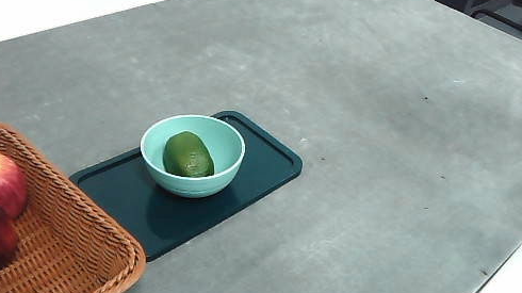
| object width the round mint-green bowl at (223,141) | 11.9 cm |
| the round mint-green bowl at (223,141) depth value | 61.3 cm |
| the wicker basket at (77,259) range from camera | 49.3 cm |
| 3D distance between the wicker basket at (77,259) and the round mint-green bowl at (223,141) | 22.8 cm |
